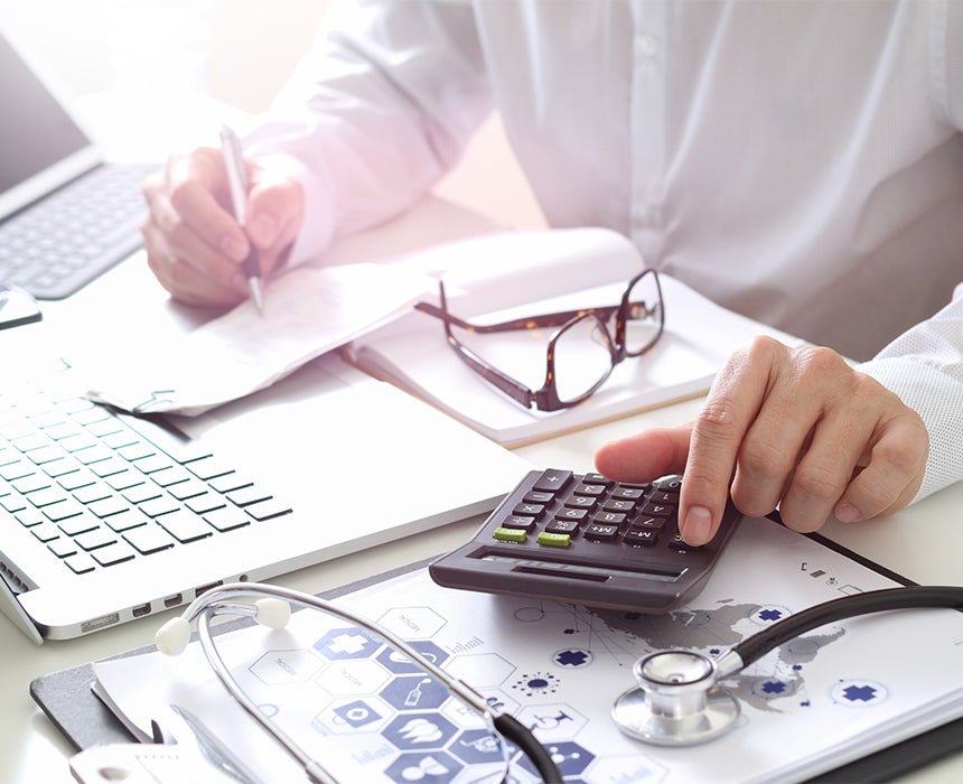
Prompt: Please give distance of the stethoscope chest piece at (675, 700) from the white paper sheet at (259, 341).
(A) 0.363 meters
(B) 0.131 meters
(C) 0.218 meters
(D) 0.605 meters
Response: A

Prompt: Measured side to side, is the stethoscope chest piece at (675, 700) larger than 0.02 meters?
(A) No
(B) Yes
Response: B

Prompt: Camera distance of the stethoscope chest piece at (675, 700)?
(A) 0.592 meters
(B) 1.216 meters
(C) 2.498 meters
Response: A

